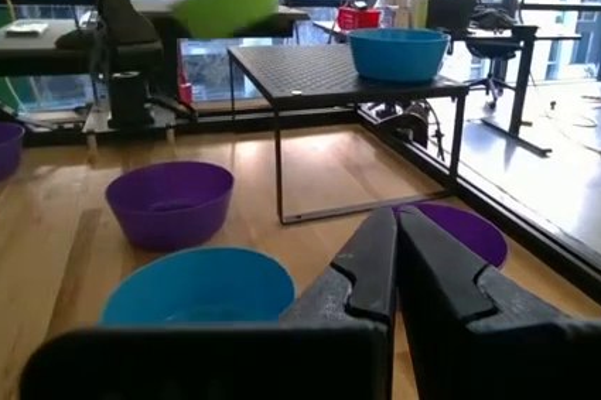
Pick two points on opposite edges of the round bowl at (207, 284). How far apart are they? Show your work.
Physical size: about 11.6 cm
Edges: (118, 288), (293, 283)
Size in the image = sqrt((293 - 118)^2 + (288 - 283)^2) = 175 px
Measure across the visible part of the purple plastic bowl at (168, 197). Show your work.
Physical size: about 11.0 cm
Edges: (117, 219), (231, 191)
Size in the image = sqrt((231 - 117)^2 + (219 - 191)^2) = 117 px
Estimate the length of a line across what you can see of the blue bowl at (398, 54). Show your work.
Physical size: about 10.0 cm
Edges: (353, 54), (443, 57)
Size in the image = sqrt((443 - 353)^2 + (57 - 54)^2) = 90 px
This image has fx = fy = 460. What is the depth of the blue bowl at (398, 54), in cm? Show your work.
Depth = focal length * physical size / size in the image = 460 * 10.0 / 90 = 51.1 cm
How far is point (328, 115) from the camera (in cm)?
80.2
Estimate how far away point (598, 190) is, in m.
2.506
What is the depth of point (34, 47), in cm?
102.2
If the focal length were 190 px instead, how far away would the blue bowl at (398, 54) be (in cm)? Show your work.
Depth = focal length * physical size / size in the image = 190 * 10.0 / 90 = 21.1 cm
